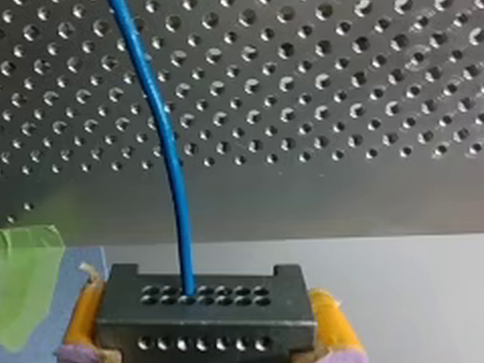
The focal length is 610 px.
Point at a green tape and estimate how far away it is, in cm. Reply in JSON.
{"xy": [15, 254], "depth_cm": 45.2}
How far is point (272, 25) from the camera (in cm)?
33.0
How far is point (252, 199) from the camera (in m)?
0.405
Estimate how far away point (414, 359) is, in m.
0.551
